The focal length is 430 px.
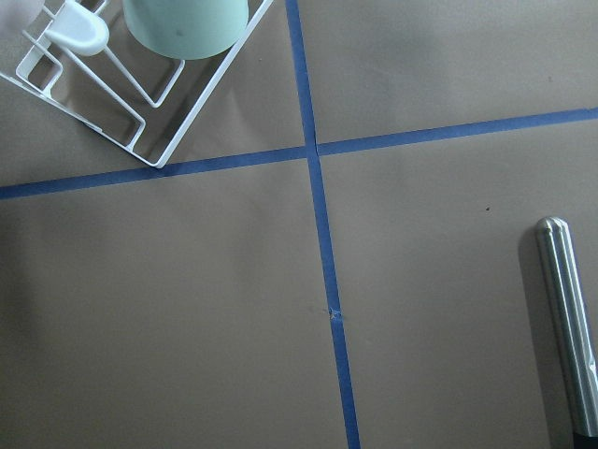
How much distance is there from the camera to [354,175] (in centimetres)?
35.5

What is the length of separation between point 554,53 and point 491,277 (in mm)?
195

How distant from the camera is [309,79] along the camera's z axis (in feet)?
1.162

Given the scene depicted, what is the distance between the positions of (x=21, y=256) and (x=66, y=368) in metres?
0.095

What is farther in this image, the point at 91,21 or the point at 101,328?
the point at 101,328

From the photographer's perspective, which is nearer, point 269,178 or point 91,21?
point 91,21

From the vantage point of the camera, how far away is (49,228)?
0.345 meters

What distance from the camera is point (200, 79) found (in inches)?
13.76

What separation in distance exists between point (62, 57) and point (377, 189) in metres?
0.274

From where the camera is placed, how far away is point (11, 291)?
1.124ft

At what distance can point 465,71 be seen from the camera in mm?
359

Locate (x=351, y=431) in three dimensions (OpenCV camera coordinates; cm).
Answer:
(4.2, 16.6, 35.2)

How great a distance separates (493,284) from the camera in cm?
35.7

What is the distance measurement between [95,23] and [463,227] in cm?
29.4

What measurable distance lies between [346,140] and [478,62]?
0.129 metres

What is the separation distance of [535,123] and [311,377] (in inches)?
11.00

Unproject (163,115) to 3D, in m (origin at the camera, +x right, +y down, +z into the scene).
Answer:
(-0.109, -0.089, 0.348)

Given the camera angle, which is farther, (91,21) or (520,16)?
(520,16)

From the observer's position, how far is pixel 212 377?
348 mm

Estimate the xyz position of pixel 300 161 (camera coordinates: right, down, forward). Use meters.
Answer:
(0.001, -0.053, 0.353)

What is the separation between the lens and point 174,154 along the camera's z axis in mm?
349
